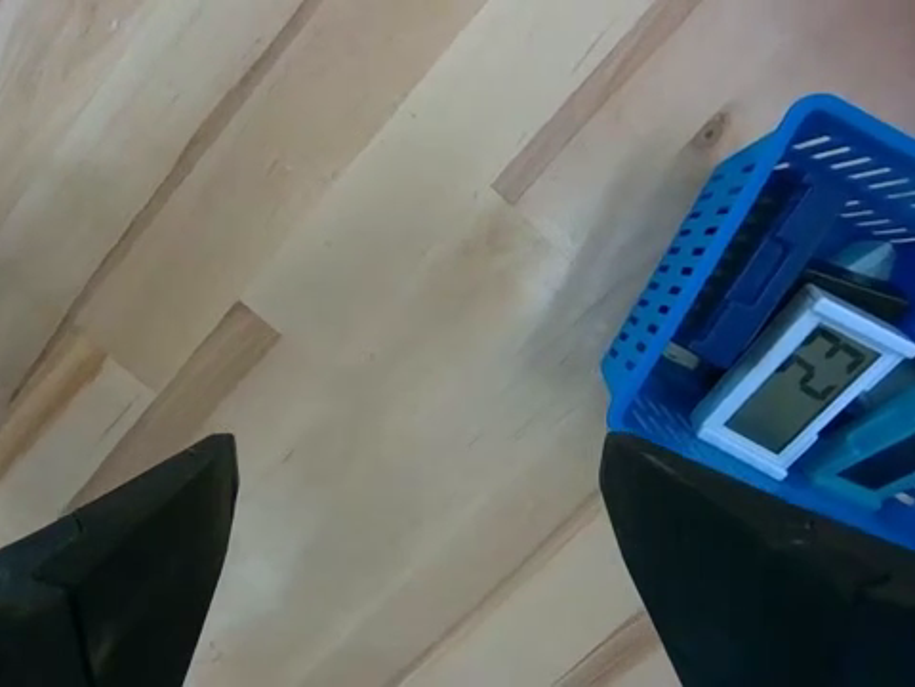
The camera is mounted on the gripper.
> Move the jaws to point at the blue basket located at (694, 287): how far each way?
8.7cm right and 1.1cm up should do it.
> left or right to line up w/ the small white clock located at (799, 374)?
Easy: right.
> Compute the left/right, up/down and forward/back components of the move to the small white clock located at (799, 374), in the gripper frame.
Go 13.6cm right, 2.3cm down and 9.6cm forward.
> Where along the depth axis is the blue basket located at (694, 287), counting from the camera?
Roughly 18.3cm.
